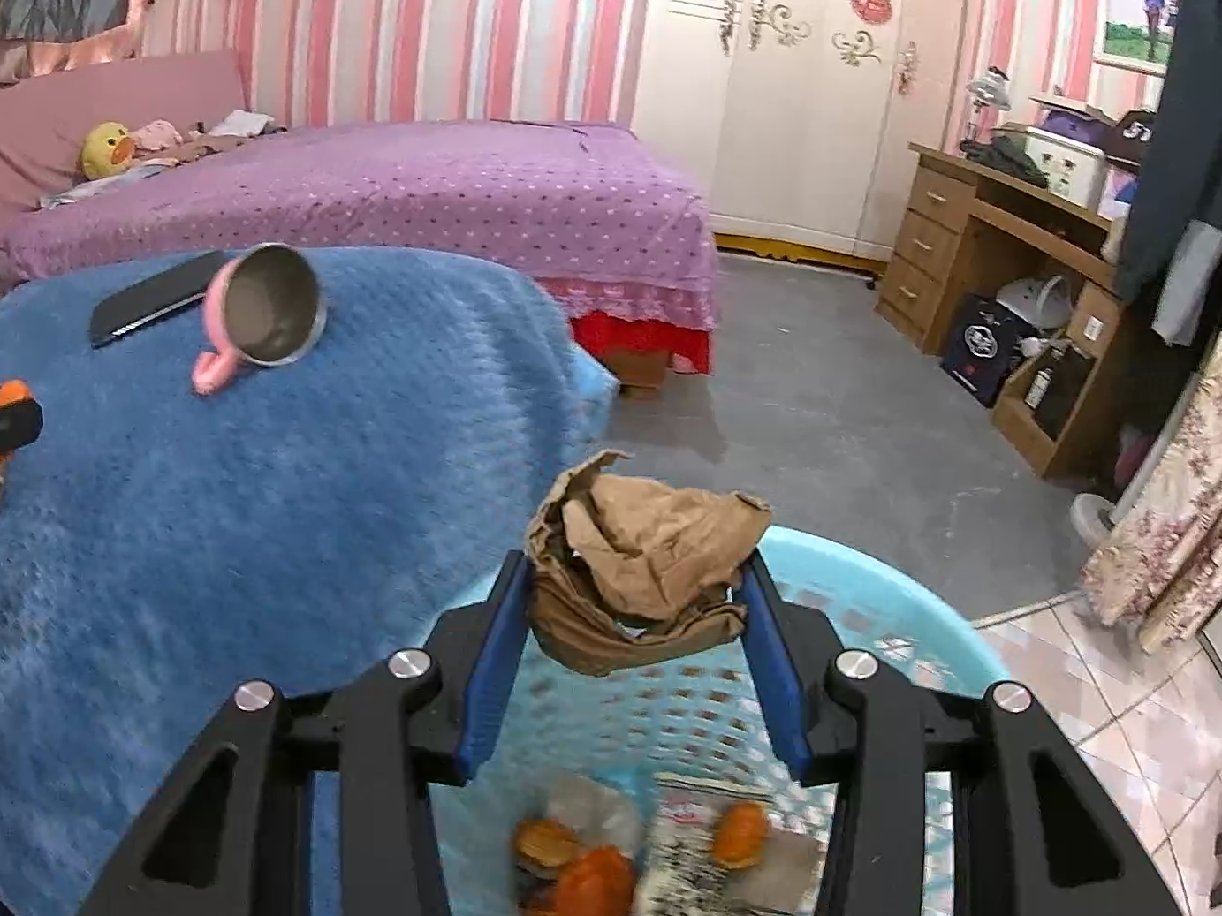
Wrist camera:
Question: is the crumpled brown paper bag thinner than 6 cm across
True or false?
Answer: True

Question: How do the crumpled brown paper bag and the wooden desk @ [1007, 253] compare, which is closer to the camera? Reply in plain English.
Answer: Of the wooden desk and the crumpled brown paper bag, the one nearer the lens is the crumpled brown paper bag.

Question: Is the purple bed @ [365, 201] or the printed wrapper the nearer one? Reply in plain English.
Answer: In the depth comparison of the purple bed and the printed wrapper, the closer one is the printed wrapper.

